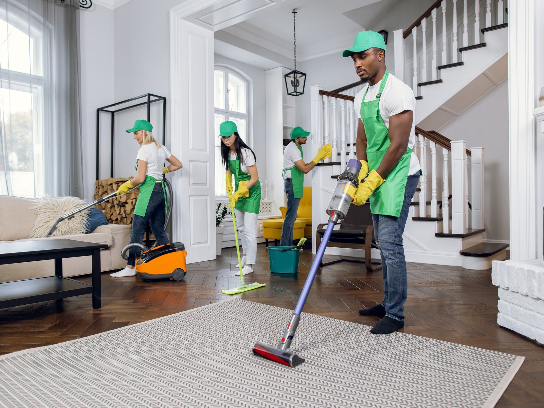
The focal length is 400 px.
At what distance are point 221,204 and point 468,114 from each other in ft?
12.2

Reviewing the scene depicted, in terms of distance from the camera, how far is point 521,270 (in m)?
1.92

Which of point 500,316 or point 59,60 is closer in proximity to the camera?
point 500,316

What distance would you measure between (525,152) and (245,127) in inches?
212

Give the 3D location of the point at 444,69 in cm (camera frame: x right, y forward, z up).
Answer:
(212, 494, 165)

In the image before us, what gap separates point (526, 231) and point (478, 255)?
67.6 inches

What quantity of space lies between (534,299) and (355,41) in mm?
1491

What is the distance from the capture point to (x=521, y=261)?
79.7 inches

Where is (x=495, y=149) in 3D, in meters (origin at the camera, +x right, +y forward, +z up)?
(2.92, 5.27, 0.71)

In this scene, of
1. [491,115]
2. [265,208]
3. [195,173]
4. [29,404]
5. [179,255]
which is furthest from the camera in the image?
[265,208]

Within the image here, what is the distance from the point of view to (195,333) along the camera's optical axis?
1.99m

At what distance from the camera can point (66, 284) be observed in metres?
2.56

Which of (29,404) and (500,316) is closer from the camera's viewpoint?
(29,404)

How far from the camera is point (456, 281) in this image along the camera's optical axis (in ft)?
10.6

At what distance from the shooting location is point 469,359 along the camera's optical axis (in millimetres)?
1637

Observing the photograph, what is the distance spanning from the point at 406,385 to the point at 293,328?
18.3 inches

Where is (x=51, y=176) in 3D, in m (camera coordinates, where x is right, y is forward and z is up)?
(-2.47, 4.48, 0.31)

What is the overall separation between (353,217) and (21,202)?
334 centimetres

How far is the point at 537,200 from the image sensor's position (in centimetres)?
212

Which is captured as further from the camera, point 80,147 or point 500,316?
point 80,147

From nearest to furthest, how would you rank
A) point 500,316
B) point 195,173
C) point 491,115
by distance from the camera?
point 500,316
point 195,173
point 491,115

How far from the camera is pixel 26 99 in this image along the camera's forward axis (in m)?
4.36

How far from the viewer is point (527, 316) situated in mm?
1894
